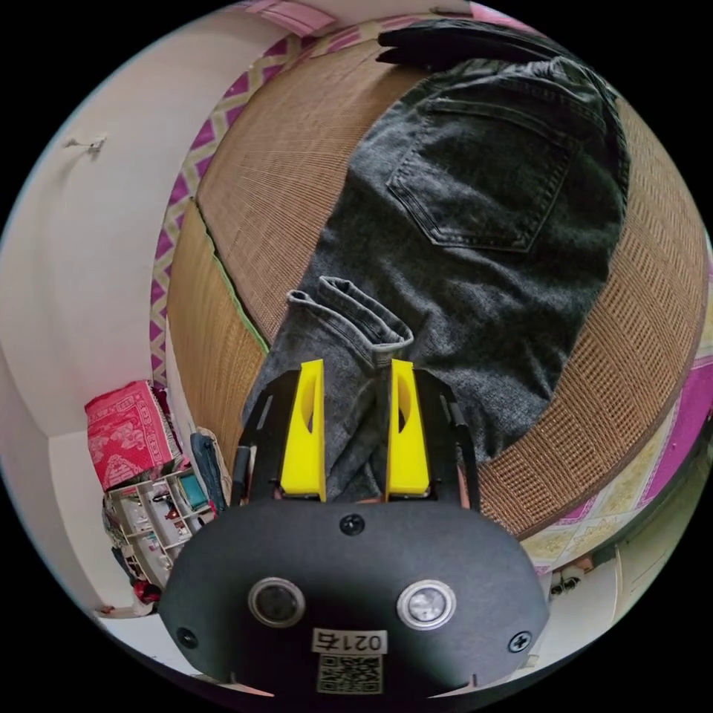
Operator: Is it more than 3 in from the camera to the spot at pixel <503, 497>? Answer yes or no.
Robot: Yes
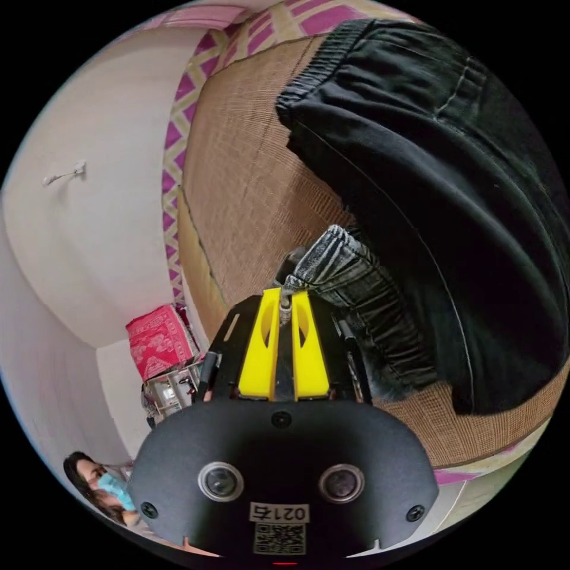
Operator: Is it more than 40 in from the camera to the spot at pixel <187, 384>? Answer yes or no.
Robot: Yes
